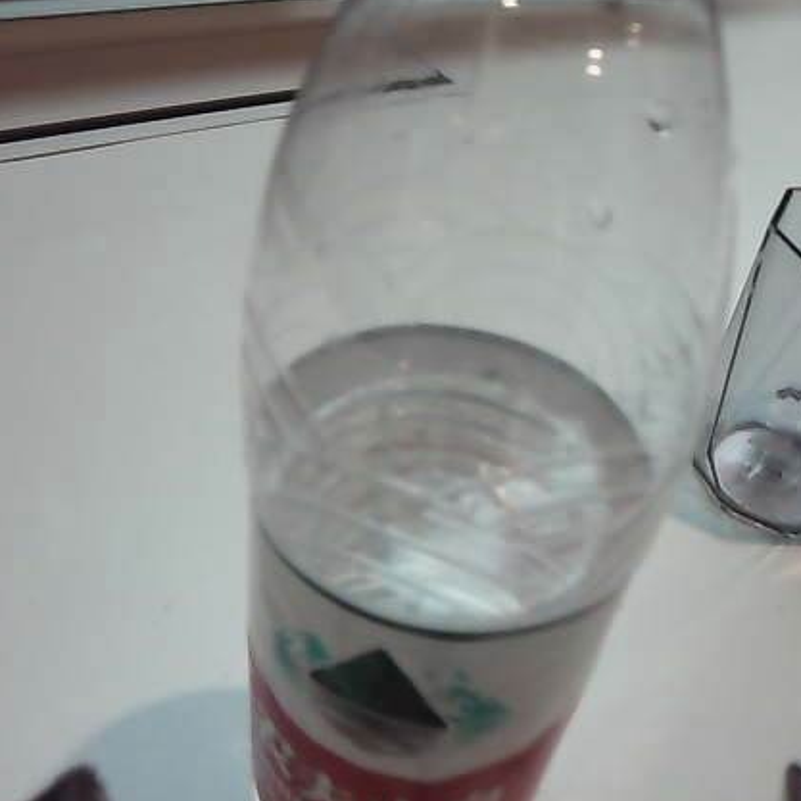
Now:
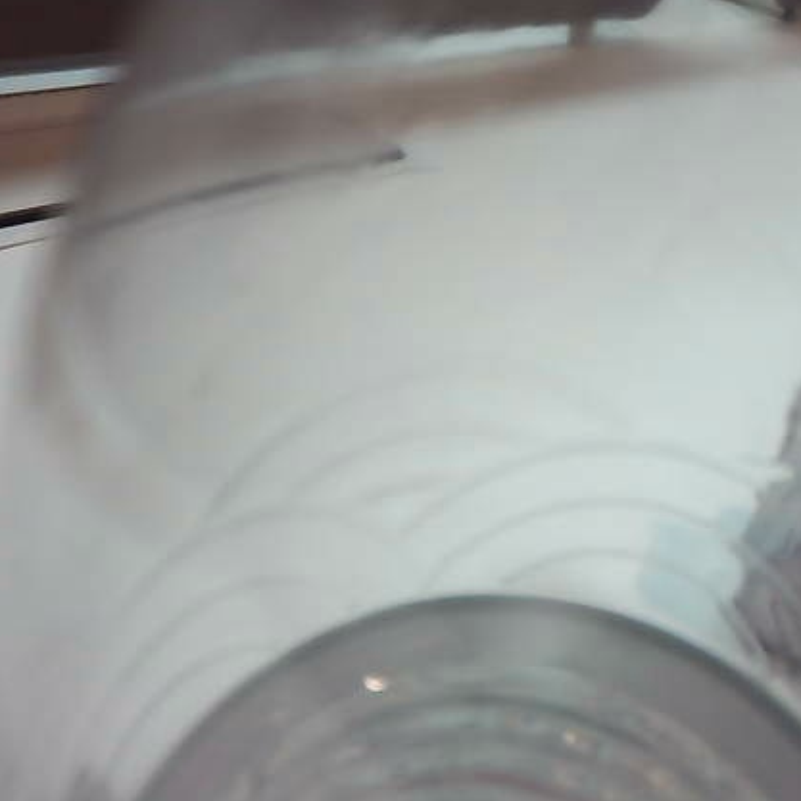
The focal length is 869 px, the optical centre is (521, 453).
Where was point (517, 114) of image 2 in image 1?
[563, 44]
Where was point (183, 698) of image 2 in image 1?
[255, 482]
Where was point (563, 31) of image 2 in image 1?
out of view
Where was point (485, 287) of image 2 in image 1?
[514, 198]
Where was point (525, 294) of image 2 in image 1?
[548, 207]
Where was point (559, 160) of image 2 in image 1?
[596, 89]
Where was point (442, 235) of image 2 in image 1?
[482, 151]
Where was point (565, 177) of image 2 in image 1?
[599, 105]
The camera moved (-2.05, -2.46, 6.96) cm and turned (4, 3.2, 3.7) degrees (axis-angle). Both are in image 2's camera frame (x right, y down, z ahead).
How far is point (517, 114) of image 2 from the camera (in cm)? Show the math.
In image 1: (563, 44)
Lens distortion: small
With the camera's turn undone = (563, 44) rotated by (-4, -3.2, -3.7) degrees = (490, 116)
Disparity in x = 490 - 517 = -27 px
Pixels from centre = 490 - 521 = -31 px
Depth = (focal length · move right - pixels from centre · move ahead) / disparity = (869 · (-2.05) - (-31) · 6.96) / (-27) = (-1781.45 - (-215.76)) / (-27) = -1565.69 / (-27) = 58.0 cm
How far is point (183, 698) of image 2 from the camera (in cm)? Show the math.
In image 1: (255, 482)
Lens distortion: small
With the camera's turn undone = (255, 482) rotated by (-4, -3.2, -3.7) degrees = (204, 563)
Disparity in y = 563 - 698 = -135 px
Pixels from centre = 563 - 453 = 110 px
Depth = (focal length · move down - pixels from centre · move ahead) / disparity = (869 · (-2.46) - 110 · 6.96) / (-135) = (-2137.74 - 765.6) / (-135) = -2903.34 / (-135) = 21.5 cm
